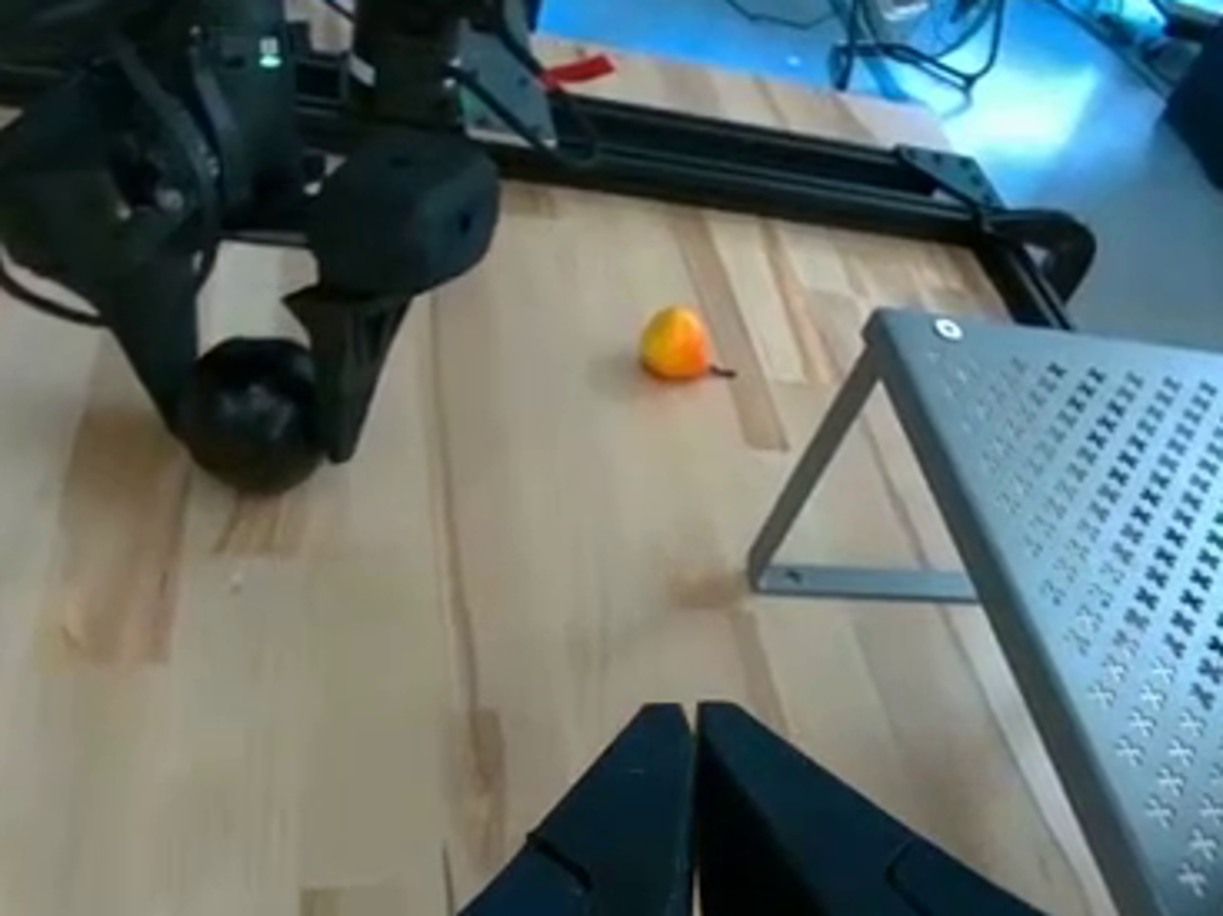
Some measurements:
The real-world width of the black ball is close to 2 in.
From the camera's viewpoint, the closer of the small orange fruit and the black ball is the black ball.
